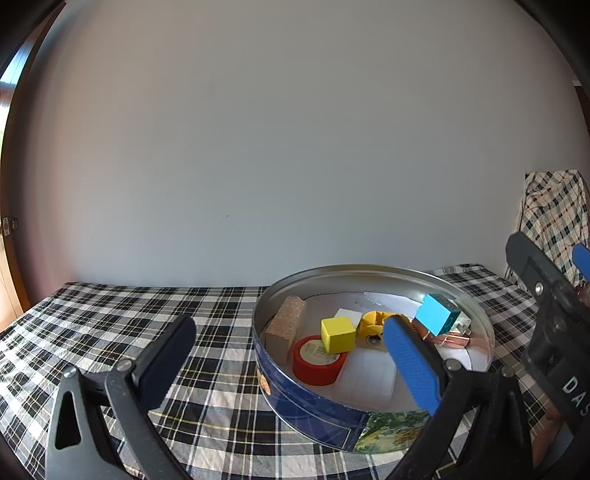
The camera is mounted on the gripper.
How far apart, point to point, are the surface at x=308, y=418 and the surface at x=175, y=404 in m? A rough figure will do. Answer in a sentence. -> The vector from the surface at x=308, y=418 to the surface at x=175, y=404 has a length of 0.13 metres.
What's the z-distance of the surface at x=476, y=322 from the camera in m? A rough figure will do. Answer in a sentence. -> The distance from the camera to the surface at x=476, y=322 is 0.19 metres.
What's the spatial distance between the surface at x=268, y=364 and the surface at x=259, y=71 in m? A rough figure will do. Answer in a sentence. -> Going straight from the surface at x=268, y=364 to the surface at x=259, y=71 covers 0.45 metres.
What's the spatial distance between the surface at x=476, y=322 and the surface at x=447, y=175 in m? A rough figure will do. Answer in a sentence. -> The actual distance between the surface at x=476, y=322 and the surface at x=447, y=175 is close to 0.35 metres.
